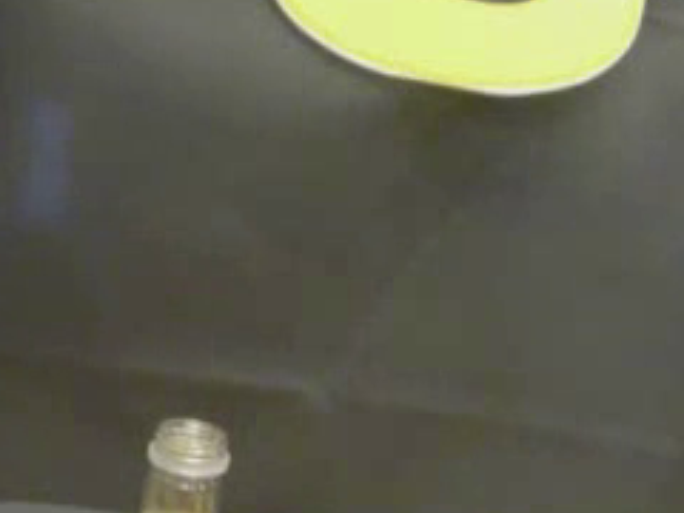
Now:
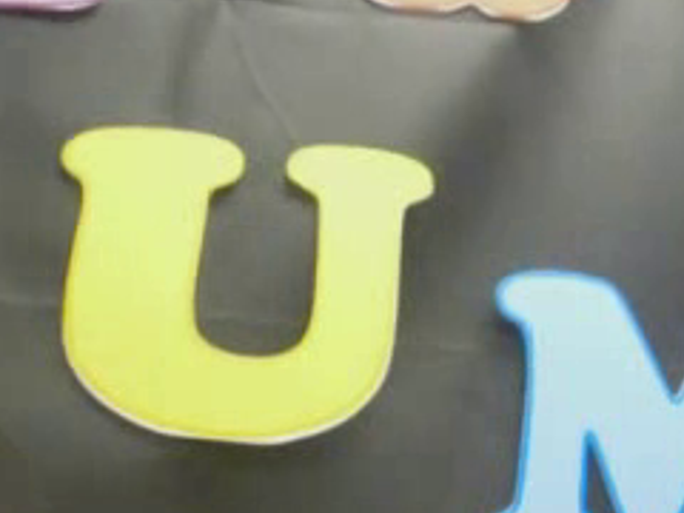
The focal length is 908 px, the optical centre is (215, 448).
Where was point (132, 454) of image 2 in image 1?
[339, 96]
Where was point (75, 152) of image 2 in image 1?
out of view
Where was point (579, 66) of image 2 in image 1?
out of view
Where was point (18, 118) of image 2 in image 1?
out of view
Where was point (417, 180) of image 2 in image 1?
out of view
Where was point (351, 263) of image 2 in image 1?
out of view
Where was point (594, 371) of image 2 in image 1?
out of view
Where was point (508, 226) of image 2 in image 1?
out of view
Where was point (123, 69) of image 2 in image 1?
out of view
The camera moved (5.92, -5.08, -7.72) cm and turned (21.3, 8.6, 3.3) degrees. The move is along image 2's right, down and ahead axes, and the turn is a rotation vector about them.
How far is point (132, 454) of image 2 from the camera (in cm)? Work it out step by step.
Match in image 1: (339, 96)
Lens distortion: too large to triangulate
Estimated depth ≈ 82.4 cm
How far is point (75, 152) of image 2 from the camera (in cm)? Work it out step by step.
Match in image 1: out of view, so can't triangulate
Estimated depth ≈ 86.5 cm
